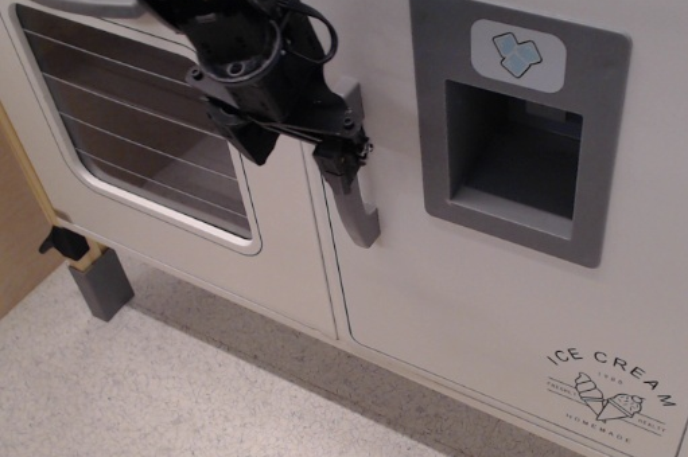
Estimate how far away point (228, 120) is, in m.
0.438
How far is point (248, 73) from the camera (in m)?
0.368
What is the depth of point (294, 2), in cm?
38.5
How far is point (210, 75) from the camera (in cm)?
37.1
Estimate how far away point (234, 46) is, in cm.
35.9
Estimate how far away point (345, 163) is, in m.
0.429
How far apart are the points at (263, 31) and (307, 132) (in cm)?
7.0
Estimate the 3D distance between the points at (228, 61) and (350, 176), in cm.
11.3
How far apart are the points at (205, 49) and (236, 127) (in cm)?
8.7
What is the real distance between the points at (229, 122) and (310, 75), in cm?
5.5
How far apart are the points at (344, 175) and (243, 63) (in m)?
0.087
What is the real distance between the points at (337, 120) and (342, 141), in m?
0.015
